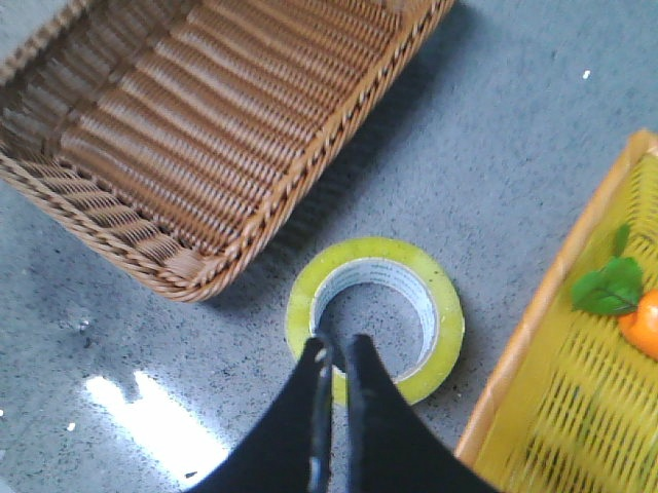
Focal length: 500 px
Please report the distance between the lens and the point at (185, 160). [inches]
The depth is 15.6 in.

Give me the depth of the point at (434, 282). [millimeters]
Approximately 319 mm.

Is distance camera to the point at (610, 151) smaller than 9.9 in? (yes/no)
no

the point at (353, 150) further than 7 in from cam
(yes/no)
yes

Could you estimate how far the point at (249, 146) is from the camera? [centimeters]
The depth is 40.0 cm.

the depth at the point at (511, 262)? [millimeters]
Approximately 372 mm.

